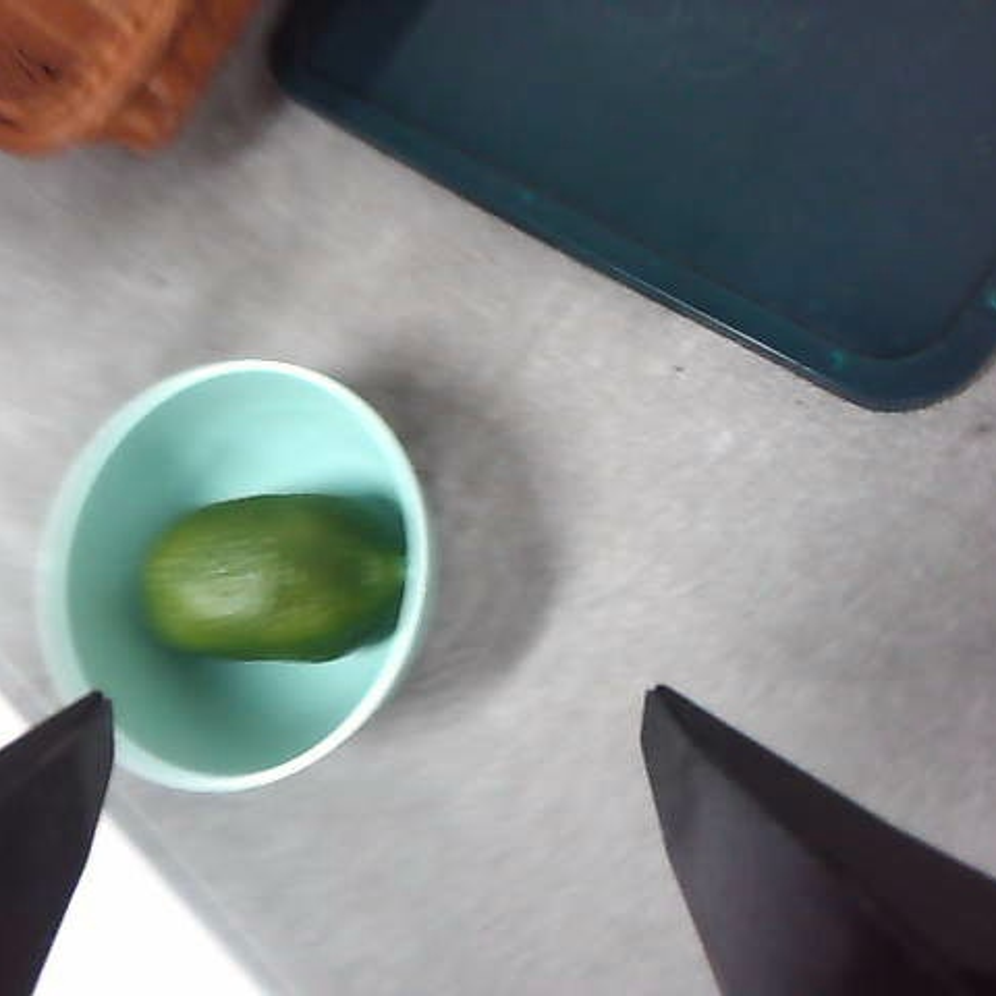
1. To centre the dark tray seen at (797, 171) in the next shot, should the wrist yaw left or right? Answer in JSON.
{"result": "right"}
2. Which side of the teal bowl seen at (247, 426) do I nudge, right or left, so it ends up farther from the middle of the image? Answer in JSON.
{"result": "right"}
